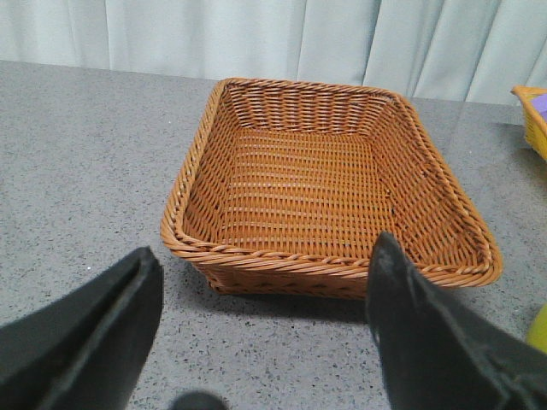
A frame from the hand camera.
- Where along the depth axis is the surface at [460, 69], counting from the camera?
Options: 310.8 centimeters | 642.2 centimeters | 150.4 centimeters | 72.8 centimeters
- 72.8 centimeters
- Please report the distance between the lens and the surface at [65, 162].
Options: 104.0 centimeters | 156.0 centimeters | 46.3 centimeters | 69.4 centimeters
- 46.3 centimeters
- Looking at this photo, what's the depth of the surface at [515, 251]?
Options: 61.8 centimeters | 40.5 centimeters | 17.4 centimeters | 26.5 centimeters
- 40.5 centimeters
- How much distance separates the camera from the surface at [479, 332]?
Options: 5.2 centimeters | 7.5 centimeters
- 7.5 centimeters
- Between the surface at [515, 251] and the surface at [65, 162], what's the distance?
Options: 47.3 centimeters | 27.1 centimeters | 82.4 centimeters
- 47.3 centimeters
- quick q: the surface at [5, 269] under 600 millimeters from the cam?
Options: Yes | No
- Yes
